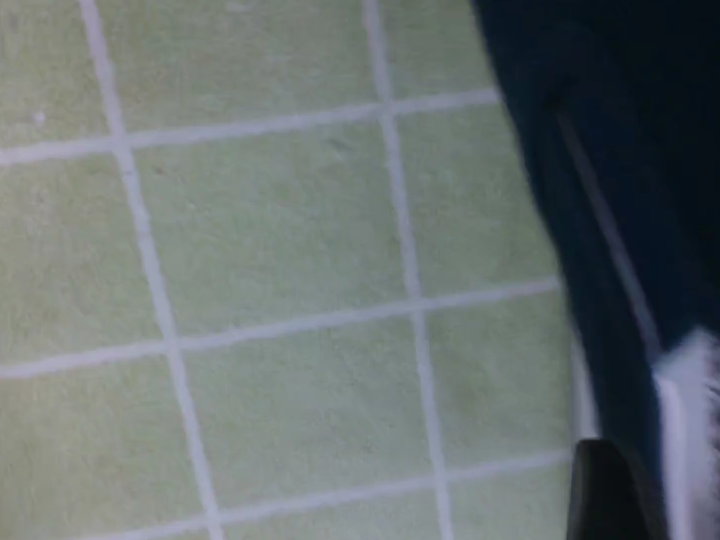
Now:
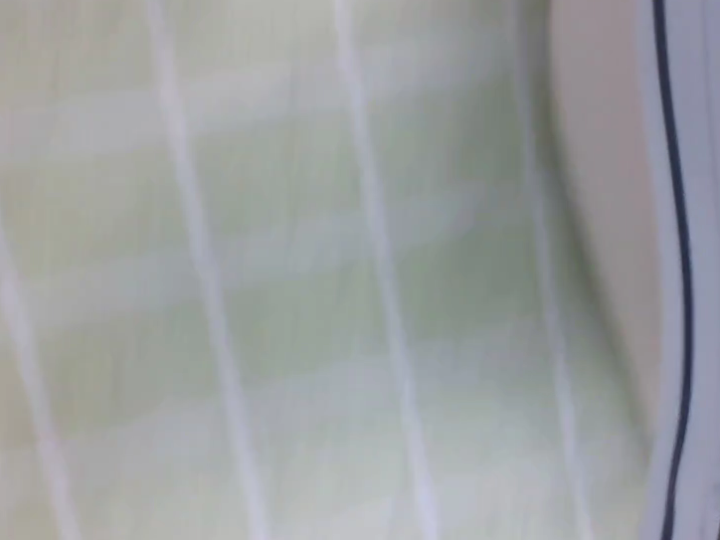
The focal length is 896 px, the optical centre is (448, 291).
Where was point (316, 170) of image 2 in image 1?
out of view
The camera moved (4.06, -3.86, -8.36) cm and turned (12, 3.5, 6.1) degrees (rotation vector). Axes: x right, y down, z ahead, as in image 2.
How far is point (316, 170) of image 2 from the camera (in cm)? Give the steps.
Match in image 1: out of view, so can't triangulate
Depth ≈ 25.2 cm
